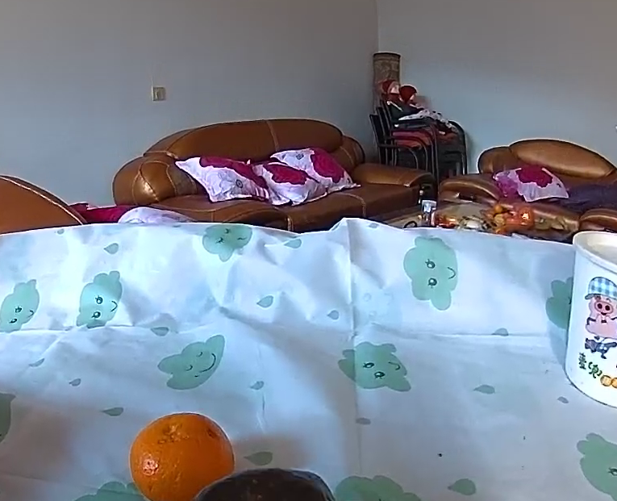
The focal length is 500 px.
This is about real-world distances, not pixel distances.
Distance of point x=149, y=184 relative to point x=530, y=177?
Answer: 253.6 centimetres
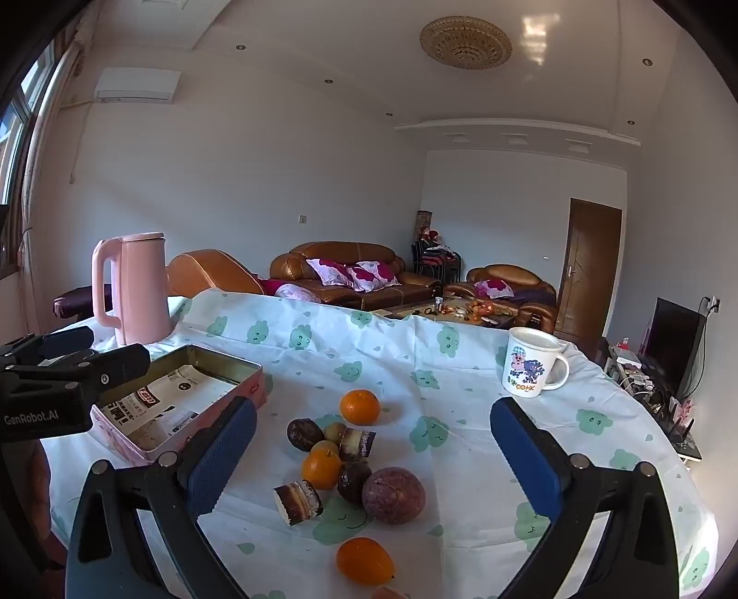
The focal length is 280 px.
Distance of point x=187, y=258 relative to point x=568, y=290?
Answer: 455.3 centimetres
